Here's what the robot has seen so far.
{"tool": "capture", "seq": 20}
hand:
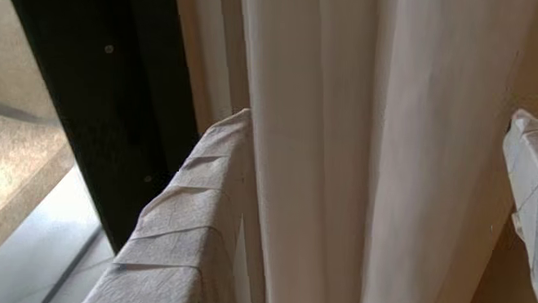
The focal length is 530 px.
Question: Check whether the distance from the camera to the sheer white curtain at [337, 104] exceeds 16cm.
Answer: yes

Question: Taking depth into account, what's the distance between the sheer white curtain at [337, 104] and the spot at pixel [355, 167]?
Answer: 5.1cm

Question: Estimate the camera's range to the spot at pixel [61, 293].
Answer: 153.0cm

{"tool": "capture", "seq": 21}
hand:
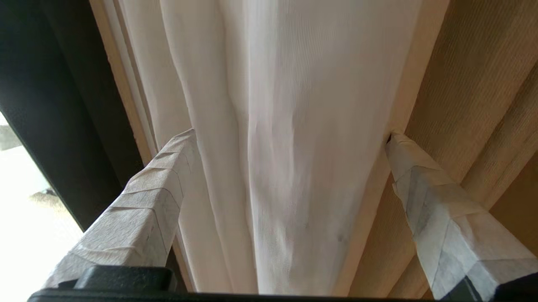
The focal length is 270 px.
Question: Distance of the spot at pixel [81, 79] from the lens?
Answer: 35.2cm

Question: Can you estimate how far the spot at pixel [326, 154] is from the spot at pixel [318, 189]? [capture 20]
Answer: 3.0cm

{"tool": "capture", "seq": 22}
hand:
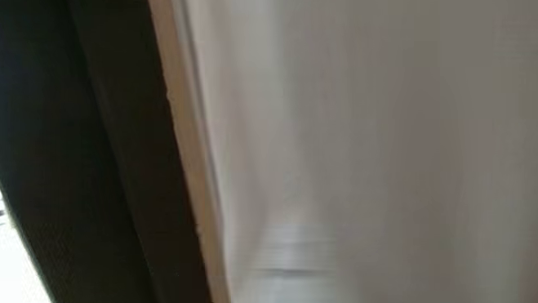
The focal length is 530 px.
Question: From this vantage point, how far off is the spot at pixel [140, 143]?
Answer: 41.2cm

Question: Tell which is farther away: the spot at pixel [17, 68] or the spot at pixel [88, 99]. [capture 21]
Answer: the spot at pixel [88, 99]

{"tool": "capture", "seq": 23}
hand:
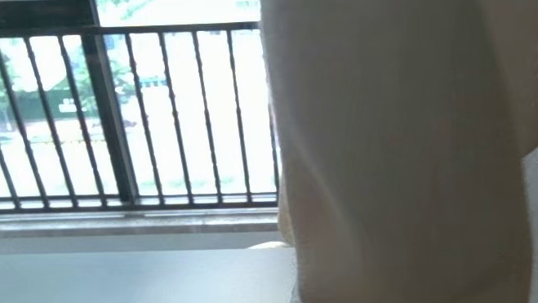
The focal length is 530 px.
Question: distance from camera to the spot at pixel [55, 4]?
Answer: 200.0cm

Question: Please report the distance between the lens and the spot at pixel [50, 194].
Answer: 231.1cm

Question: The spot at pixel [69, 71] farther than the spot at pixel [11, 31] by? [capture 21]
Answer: 4.7cm

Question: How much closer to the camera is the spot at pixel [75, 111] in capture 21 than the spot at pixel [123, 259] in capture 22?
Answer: 8.7cm

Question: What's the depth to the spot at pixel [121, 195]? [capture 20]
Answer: 62.1cm

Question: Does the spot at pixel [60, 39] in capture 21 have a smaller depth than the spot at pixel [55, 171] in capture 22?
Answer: yes

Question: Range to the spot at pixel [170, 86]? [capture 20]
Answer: 53.8cm

